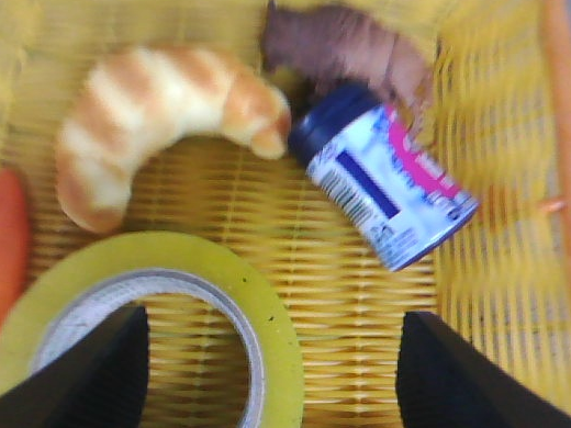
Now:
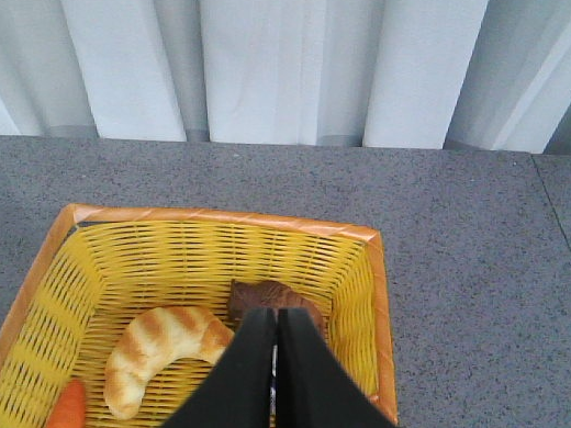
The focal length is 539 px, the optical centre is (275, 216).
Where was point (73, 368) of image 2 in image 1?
[0, 148]
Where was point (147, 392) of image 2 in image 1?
[136, 188]
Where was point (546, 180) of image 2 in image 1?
out of view
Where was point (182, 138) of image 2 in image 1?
out of view
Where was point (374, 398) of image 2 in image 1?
[554, 208]
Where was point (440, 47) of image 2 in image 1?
out of view
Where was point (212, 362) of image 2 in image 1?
[243, 141]
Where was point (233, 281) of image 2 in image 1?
[270, 2]
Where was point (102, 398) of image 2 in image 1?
[56, 200]
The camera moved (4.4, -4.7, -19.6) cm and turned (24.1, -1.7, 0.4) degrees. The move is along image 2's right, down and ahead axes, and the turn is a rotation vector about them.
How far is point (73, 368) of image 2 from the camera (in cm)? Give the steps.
Same point in image 1: (0, 148)
Lens distortion: small
Without the rotation = (0, 148) rotated by (-24.1, 1.7, -0.4) degrees = (11, 381)
Parallax in x = 11 - 73 = -62 px
Pixels from centre = 11 - 275 = -264 px
Depth = (focal length * move right - pixels from centre * move ahead) / parallax = (539 * 4.4 - (-264) * (-19.6)) / (-62) = (2371.6 - 5174.4) / (-62) = -2802.8 / (-62) = 45.2 cm
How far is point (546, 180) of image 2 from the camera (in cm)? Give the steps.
Same point in image 1: out of view, so can't triangulate
Depth: about 61.9 cm
